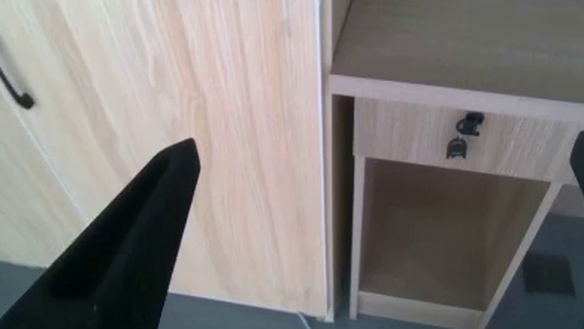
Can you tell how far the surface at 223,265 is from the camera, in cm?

94.0cm

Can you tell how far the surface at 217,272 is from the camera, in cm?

96.5cm

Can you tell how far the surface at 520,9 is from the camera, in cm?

63.7cm

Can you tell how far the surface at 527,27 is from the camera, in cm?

61.2cm

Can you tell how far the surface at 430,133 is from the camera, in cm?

60.9cm

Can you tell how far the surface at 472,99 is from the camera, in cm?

54.2cm

